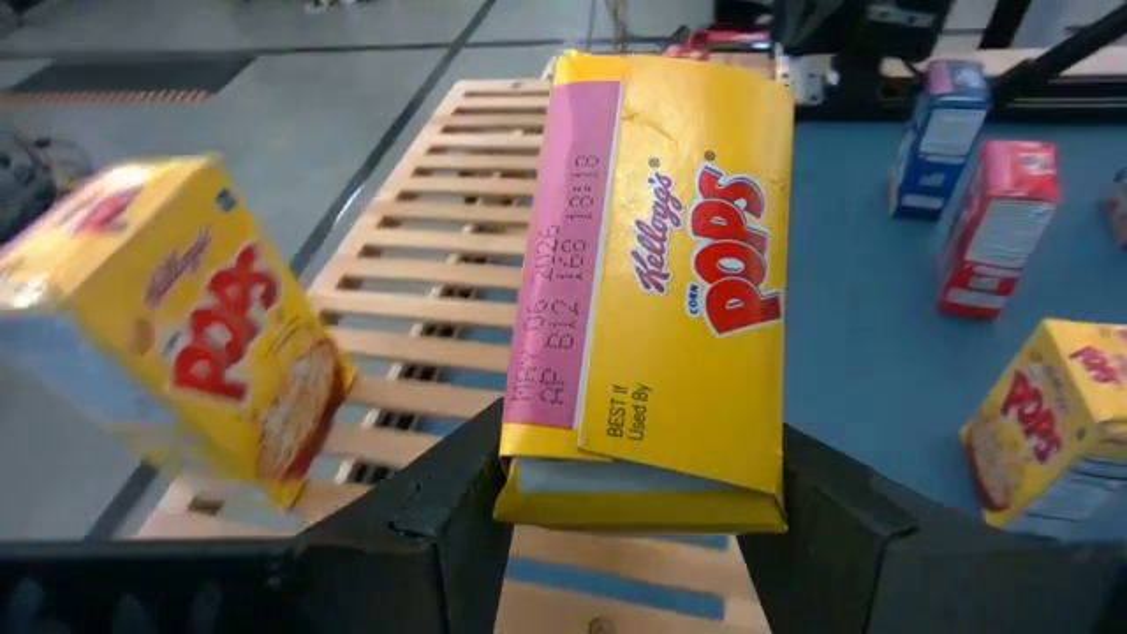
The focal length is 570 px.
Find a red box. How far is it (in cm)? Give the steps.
Location: (1011, 196)
Edges: (965, 315), (1032, 141)
Size in the image = √((1032 - 965)² + (315 - 141)²) = 186 px
True size ≈ 13.3 cm
Depth = focal length · true size / size in the image = 570 · 13.3 / 186 = 40.8 cm
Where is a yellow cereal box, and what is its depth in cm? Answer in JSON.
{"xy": [162, 326], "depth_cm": 17.6}
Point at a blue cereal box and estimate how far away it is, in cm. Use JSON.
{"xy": [953, 103], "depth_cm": 45.2}
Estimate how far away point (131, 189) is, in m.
0.18
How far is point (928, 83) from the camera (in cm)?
47.7
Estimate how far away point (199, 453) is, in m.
0.20
